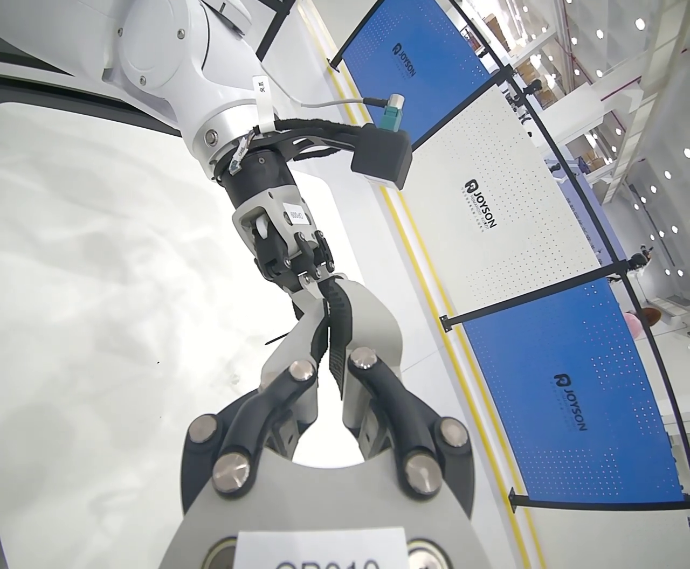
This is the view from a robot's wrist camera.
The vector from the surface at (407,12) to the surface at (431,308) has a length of 211 centimeters.
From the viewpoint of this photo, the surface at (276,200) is 20 centimeters away.
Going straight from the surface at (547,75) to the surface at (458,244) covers 499 centimeters.
